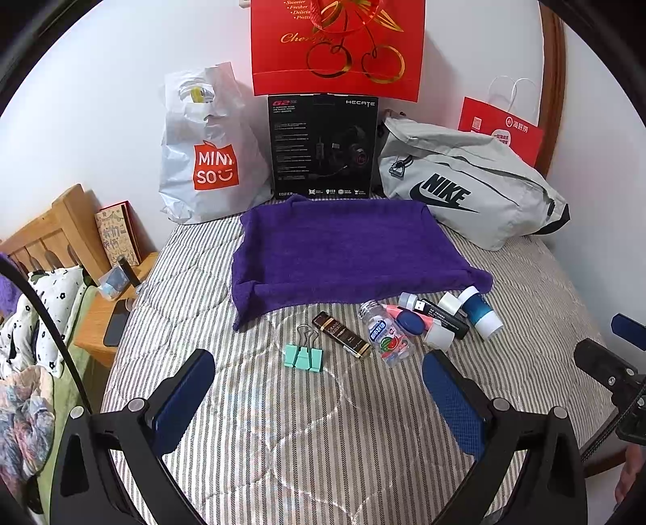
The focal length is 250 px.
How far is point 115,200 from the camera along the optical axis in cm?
54.7

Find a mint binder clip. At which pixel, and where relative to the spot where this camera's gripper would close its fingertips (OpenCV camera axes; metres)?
(303, 355), offset (-0.018, 0.052, 0.142)

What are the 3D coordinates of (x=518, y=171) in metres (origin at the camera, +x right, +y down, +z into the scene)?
(0.354, -0.193, 0.301)

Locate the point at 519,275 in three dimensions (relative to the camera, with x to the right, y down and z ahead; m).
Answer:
(0.382, -0.009, 0.358)

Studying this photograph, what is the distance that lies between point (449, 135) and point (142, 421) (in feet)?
1.75

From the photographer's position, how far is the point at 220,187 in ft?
1.31

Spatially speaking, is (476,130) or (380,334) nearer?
(380,334)

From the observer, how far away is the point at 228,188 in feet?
1.34

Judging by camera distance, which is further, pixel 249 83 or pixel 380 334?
pixel 249 83

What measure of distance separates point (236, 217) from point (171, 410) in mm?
464

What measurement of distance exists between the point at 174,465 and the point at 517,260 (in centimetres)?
64.3

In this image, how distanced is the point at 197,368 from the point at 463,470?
0.27m

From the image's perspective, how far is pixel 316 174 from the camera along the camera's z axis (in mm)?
477

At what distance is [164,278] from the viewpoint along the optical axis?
36.3 centimetres

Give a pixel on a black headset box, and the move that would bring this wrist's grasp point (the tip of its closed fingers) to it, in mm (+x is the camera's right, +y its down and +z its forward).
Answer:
[323, 145], offset (8, -294, 301)

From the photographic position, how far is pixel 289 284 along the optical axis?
0.992 feet

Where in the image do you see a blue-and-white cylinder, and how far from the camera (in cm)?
[480,311], 27.9 cm

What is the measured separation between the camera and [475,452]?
0.170 ft

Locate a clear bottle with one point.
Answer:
(387, 335)

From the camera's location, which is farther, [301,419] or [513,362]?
[513,362]

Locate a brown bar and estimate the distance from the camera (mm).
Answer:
(341, 334), 284 mm

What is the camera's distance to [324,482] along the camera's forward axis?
0.18 metres

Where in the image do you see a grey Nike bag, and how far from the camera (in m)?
(464,186), 0.373 m
